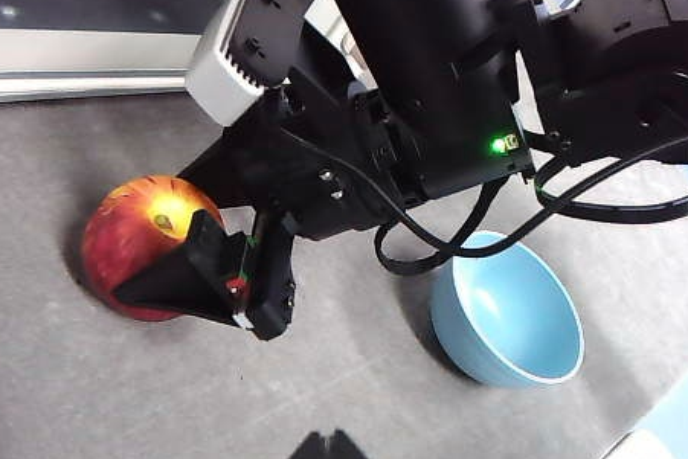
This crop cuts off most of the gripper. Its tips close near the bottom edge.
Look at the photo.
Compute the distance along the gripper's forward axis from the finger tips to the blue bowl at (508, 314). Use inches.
15.6 inches.
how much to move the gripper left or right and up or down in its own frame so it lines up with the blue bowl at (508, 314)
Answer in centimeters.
14.0 centimeters to the right, 14.3 centimeters down.
